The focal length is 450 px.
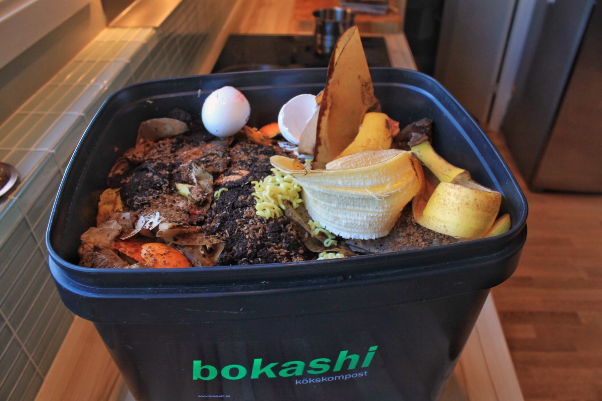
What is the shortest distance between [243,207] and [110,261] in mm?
137

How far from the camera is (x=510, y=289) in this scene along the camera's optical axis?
1.18 m

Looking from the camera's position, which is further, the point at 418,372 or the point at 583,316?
the point at 583,316

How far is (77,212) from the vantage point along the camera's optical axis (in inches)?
15.8

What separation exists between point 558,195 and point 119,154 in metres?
1.48

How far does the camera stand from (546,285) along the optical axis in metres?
1.19

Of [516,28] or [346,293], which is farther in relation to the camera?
[516,28]

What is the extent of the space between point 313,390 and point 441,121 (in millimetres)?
335

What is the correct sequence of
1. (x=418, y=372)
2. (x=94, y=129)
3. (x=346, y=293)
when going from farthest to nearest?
(x=94, y=129) → (x=418, y=372) → (x=346, y=293)

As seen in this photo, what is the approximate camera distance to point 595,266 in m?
1.24

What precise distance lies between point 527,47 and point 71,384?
167 cm

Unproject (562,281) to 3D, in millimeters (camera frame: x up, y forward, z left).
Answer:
(-218, 1197, -699)

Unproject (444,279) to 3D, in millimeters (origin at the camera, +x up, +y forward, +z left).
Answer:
(-57, 323, -103)

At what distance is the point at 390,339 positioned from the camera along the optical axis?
1.17 ft

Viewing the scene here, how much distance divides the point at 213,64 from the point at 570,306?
1.07m

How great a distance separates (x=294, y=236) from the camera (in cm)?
43

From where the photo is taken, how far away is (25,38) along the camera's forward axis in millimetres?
560

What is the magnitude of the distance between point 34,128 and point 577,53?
52.8 inches

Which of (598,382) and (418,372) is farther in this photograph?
(598,382)

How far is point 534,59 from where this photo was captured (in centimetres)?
150

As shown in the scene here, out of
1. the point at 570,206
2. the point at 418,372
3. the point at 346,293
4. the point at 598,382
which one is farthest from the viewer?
the point at 570,206

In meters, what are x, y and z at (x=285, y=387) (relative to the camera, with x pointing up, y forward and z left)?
(-0.16, 0.39, 0.01)

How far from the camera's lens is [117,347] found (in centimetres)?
35
